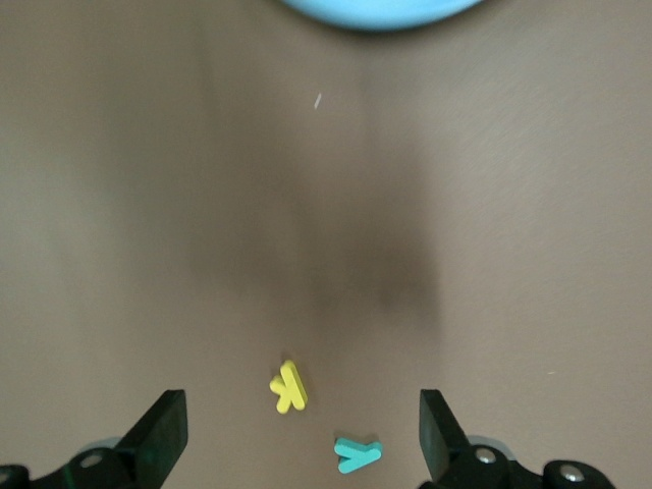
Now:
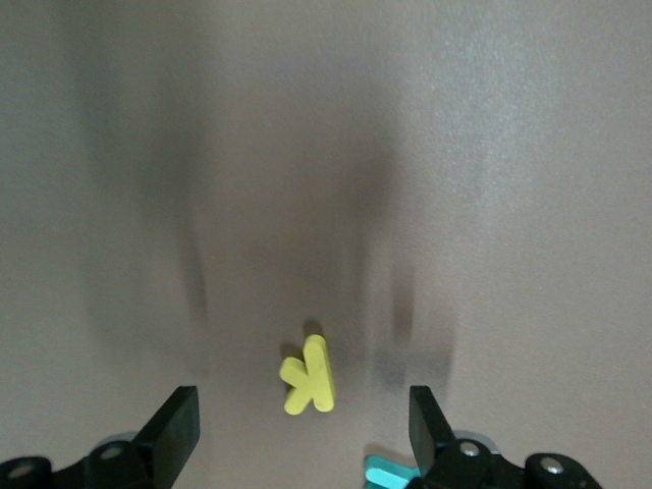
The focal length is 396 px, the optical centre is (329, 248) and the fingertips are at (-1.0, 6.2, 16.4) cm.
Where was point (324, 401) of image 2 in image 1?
[299, 403]
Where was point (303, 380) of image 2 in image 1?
[283, 390]
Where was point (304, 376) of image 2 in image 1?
[283, 387]
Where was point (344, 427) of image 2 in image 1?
[316, 419]
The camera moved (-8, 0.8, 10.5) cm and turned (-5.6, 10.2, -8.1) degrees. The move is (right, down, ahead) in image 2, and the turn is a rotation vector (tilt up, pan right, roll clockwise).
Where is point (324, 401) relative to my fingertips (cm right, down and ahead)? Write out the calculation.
In image 1: (299, 403)
Lens distortion: small
Corrected for the turn = (299, 403) rotated by (5.6, -10.2, 8.1) degrees = (210, 354)
Shift in x = 210 − 324 = -114 px
Pixels from centre = 210 − 329 = -119 px
Depth = (focal length × move right − pixels from centre × move ahead) ÷ shift = (396 × (-8) − (-119) × 10.5) ÷ (-114) = (-3168 − (-1249.5)) ÷ (-114) = -1918.5 ÷ (-114) = 16.8 cm
Right of the camera = (x − centre x) × depth ÷ focal length = (324 − 329) × 16.8 ÷ 396 = -0.2 cm
Down from the camera = (y − centre y) × depth ÷ focal length = (401 − 248) × 16.8 ÷ 396 = 6.5 cm
From the fingertips = (right, down, depth) − fingertips = (-0.2, 6.5, 16.8) − (-1.0, 6.2, 16.4) = (0.8, 0.3, 0.4) cm
Would the fingertips close on that exact spot? yes
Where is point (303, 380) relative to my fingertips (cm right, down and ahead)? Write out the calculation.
In image 1: (283, 390)
Lens distortion: small
Corrected for the turn = (283, 390) rotated by (5.6, -10.2, 8.1) degrees = (194, 340)
Shift in x = 194 − 303 = -109 px
Pixels from centre = 194 − 329 = -135 px
Depth = (focal length × move right − pixels from centre × move ahead) ÷ shift = (396 × (-8) − (-135) × 10.5) ÷ (-109) = (-3168 − (-1417.5)) ÷ (-109) = -1750.5 ÷ (-109) = 16.1 cm
Right of the camera = (x − centre x) × depth ÷ focal length = (303 − 329) × 16.1 ÷ 396 = -1.1 cm
Down from the camera = (y − centre y) × depth ÷ focal length = (380 − 248) × 16.1 ÷ 396 = 5.4 cm
From the fingertips = (right, down, depth) − fingertips = (-1.1, 5.4, 16.1) − (-1.0, 6.2, 16.4) = (-0.1, -0.8, -0.3) cm
Would the fingertips close on that exact spot? yes
